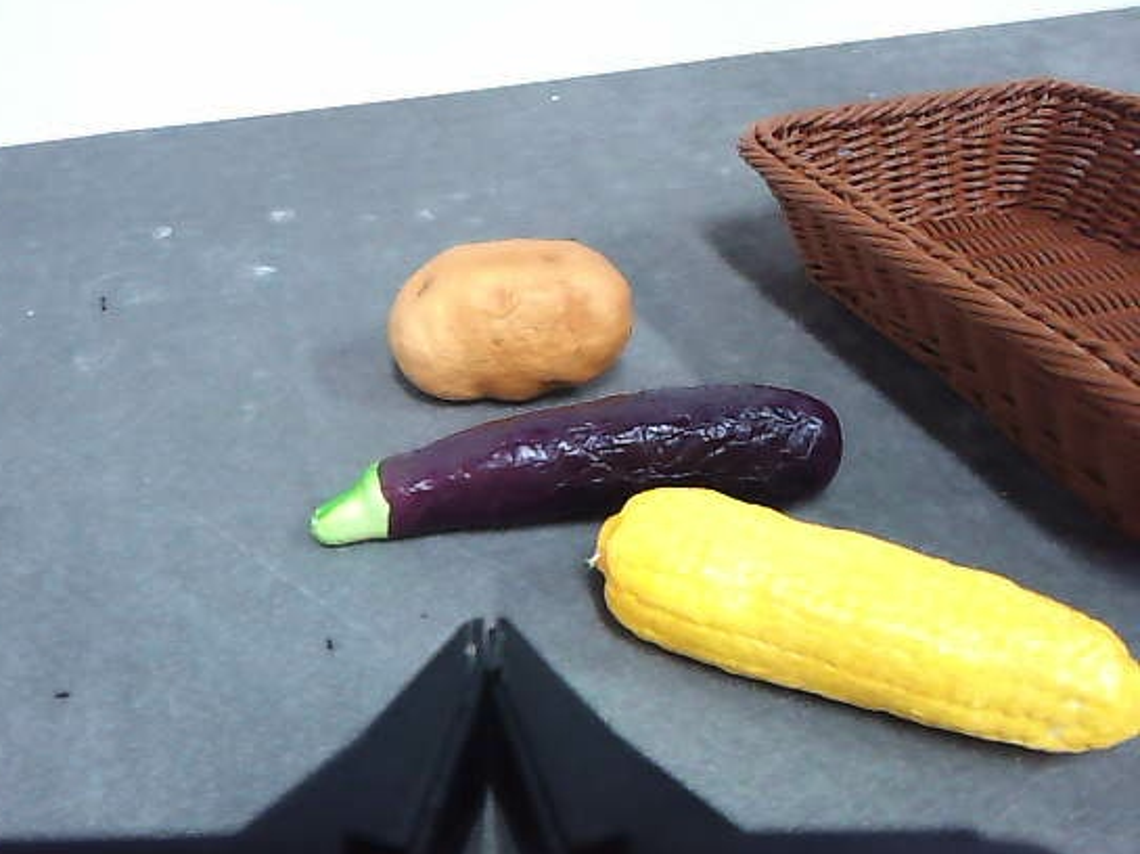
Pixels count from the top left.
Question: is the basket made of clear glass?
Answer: no, it's woven like wicker

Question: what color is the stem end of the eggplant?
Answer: light green

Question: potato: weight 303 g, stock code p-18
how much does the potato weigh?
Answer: the potato weighs 303 g.

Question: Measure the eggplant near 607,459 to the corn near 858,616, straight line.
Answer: 0.091 metres

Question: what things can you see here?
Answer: there's a potato, an eggplant, an ear of corn, a wicker basket and the black gripper jaws on a grey surface.

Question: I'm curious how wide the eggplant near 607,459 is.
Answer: 0.037 metres

